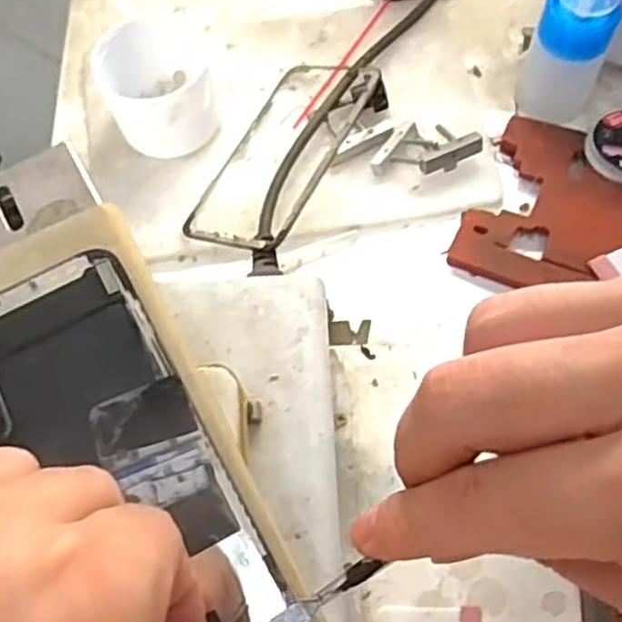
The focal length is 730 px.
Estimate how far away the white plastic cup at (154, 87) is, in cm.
43.0
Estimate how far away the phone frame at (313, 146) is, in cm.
42.6
